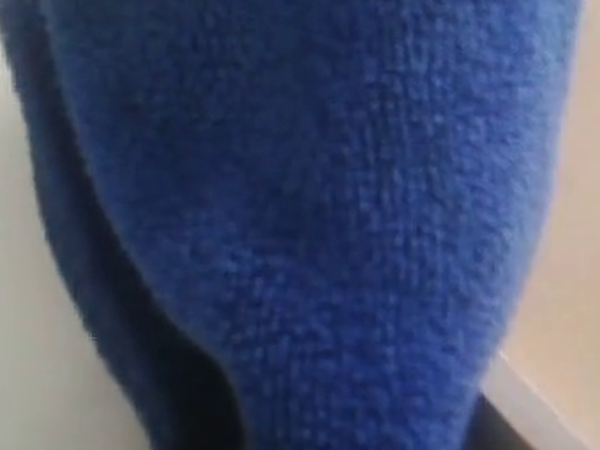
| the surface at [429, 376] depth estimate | 8.9 centimetres |
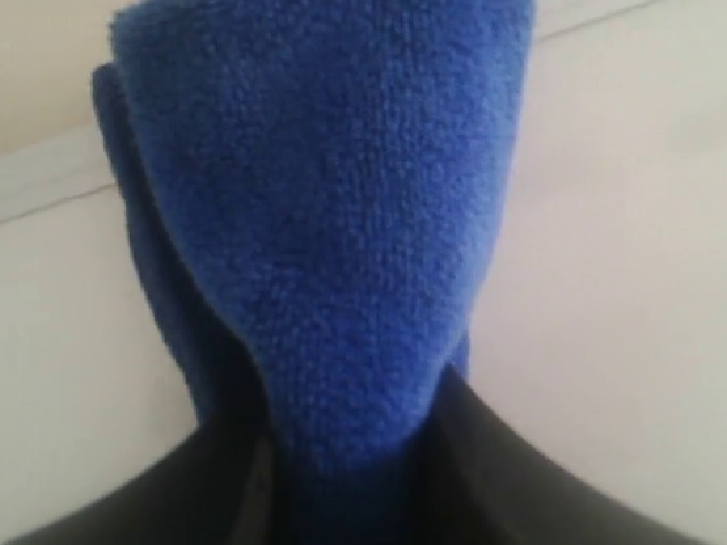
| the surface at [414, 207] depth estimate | 8.7 centimetres |
